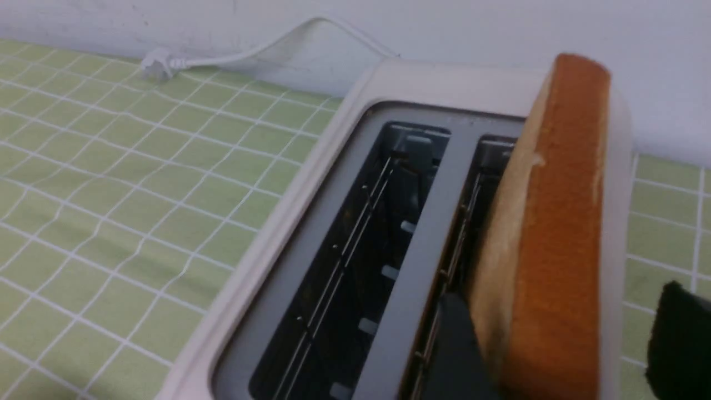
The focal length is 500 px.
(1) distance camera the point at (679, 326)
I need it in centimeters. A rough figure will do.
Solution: Roughly 10 centimeters.
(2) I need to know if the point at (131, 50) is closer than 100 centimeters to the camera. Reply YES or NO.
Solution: YES
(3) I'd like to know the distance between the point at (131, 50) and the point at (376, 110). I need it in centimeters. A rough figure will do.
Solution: Just about 53 centimeters.
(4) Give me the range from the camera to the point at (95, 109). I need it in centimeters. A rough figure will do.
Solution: The camera is 57 centimeters from the point at (95, 109).
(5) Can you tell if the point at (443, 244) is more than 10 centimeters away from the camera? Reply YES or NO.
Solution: YES
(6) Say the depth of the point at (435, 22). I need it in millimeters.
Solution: I'd say 442 millimeters.
